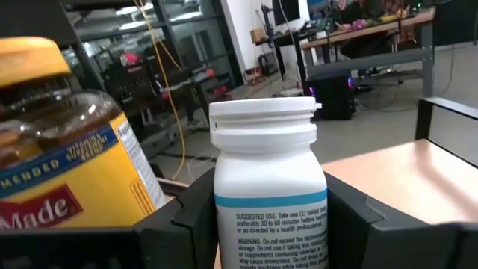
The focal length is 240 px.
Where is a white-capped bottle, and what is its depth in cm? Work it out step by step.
Position in the image: (267, 179)
Edge pixels: (213, 188), (326, 181)
Size in pixels = sqrt((326 - 213)^2 + (188 - 181)^2) = 113 px
True size ≈ 3.6 cm
Distance = focal length * true size / size in pixels = 240 * 3.6 / 113 = 7.6 cm
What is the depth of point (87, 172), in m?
0.098
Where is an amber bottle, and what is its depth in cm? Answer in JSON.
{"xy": [63, 142], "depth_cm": 9.4}
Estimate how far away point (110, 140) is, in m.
0.109
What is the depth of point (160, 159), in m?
3.239
